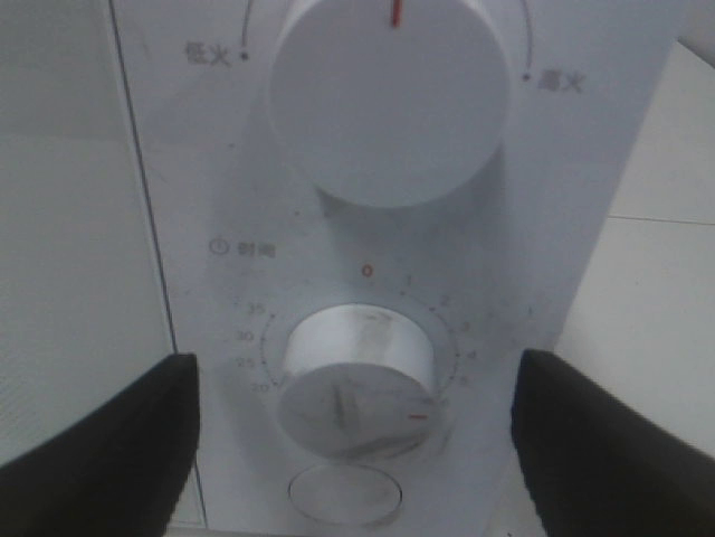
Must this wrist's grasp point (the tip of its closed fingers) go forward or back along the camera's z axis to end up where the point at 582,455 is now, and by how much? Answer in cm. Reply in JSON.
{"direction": "back", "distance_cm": 2.9}

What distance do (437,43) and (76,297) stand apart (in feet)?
0.334

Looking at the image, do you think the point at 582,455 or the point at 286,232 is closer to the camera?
the point at 582,455

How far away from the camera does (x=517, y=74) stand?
97mm

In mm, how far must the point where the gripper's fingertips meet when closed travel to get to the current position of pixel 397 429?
15

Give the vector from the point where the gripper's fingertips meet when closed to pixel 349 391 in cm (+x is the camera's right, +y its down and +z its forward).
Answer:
(-0.2, 0.0, 0.0)

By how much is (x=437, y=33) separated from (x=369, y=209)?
4.2 cm

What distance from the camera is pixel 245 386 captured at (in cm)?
14.6

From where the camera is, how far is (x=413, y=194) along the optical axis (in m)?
0.092

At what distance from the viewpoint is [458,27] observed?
77mm

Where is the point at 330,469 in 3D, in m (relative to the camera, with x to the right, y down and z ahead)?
(-0.008, 0.066, 0.166)

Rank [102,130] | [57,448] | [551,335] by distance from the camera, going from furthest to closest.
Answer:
1. [551,335]
2. [102,130]
3. [57,448]

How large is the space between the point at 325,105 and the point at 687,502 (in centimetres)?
6.9

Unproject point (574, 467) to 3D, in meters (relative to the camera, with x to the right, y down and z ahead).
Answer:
(0.036, 0.037, 0.094)

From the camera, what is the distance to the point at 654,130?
0.544 meters

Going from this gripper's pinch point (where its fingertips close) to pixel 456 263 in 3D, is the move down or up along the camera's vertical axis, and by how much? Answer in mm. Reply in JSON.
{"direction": "up", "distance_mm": 28}

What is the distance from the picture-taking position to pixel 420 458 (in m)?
0.161

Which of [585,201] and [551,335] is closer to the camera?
[585,201]

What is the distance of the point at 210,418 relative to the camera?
0.155 metres

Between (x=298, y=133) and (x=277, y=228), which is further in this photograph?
(x=277, y=228)

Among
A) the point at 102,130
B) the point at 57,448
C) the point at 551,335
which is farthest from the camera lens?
the point at 551,335

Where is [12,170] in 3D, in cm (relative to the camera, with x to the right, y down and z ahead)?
(-6.9, -1.5, 11.3)

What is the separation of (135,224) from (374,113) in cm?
6.2

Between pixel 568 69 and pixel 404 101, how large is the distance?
0.033m

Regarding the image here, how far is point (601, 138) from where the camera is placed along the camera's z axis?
103 mm

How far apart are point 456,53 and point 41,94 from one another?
76mm

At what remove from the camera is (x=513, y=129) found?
0.102 m
